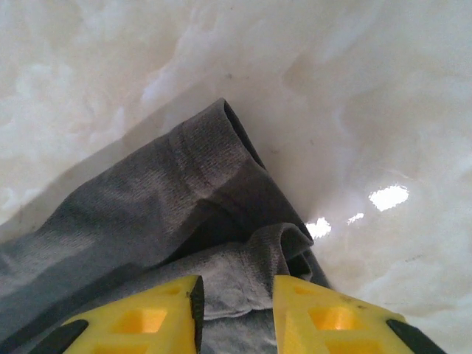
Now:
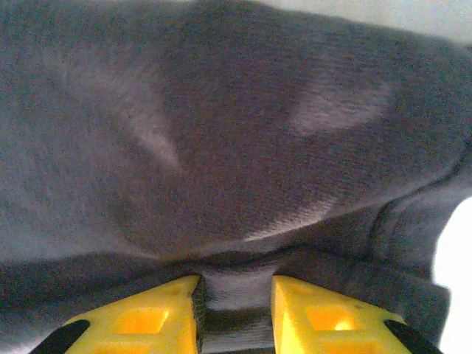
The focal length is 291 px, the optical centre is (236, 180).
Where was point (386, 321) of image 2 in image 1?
on the gripper
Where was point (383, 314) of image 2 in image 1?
on the gripper
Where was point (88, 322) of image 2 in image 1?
on the gripper
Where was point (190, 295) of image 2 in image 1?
on the gripper
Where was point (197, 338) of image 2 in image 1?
on the gripper
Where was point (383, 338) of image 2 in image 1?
on the gripper
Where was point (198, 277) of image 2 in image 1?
on the gripper
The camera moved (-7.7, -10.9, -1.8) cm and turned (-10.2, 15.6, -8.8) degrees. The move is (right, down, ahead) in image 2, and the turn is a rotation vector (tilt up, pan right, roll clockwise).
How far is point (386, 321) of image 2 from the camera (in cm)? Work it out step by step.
Match in image 1: it moves with the camera, so can't triangulate
Depth ~ 6.2 cm
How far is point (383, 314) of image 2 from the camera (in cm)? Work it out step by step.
Match in image 1: it moves with the camera, so can't triangulate
Depth ~ 6.5 cm
